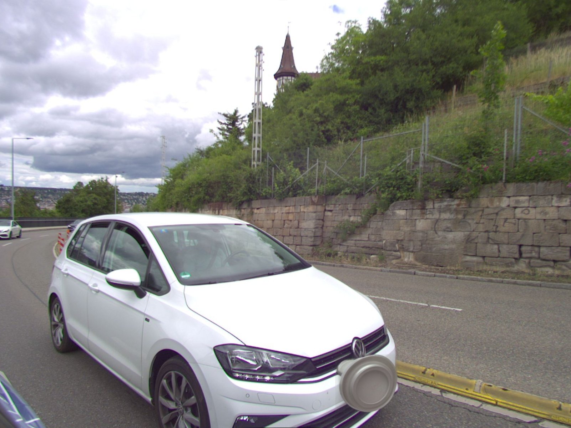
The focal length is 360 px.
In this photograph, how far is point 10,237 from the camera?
26.4 m

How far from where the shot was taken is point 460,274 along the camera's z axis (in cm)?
900

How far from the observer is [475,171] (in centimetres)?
935

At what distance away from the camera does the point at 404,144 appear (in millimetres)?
14197

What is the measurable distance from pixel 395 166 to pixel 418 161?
2.72ft

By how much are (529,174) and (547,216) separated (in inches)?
42.5

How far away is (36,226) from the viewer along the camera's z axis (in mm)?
46869

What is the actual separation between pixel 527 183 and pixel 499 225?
113 cm

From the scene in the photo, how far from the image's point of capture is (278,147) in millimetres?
19115

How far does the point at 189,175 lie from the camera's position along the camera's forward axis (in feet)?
75.3

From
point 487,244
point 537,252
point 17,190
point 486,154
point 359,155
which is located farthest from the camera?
point 17,190

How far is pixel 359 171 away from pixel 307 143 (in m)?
4.37

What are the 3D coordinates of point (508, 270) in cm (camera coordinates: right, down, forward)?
(536, 132, 857)

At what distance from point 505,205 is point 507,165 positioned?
1009 mm

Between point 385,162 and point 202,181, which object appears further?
point 202,181

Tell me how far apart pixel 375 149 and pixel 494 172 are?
6292 millimetres

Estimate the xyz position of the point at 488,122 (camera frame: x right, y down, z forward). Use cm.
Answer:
(565, -247, 992)

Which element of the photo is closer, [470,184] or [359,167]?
[470,184]

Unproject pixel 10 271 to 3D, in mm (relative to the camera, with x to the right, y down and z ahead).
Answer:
(-8327, 1685, 10769)

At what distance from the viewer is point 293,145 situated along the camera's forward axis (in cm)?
1702

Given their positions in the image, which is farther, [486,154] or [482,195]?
[486,154]

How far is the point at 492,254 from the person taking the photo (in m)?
8.77

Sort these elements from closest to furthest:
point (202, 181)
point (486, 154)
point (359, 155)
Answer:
point (486, 154)
point (359, 155)
point (202, 181)
